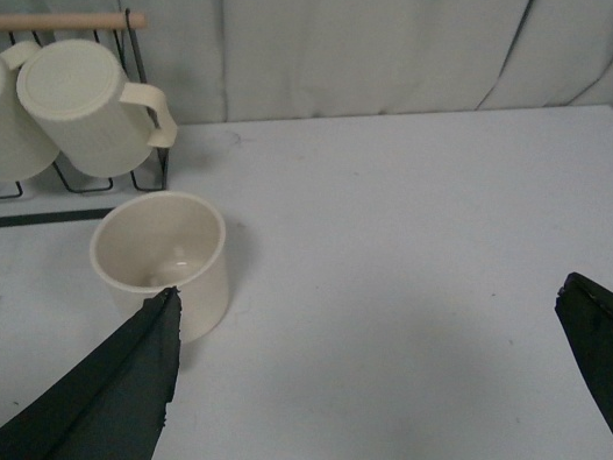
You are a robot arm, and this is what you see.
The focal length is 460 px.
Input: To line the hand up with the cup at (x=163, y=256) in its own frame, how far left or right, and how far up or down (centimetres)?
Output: left 14.3 centimetres / down 19.2 centimetres
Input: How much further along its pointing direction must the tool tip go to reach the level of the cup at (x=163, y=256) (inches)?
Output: 9.9 inches
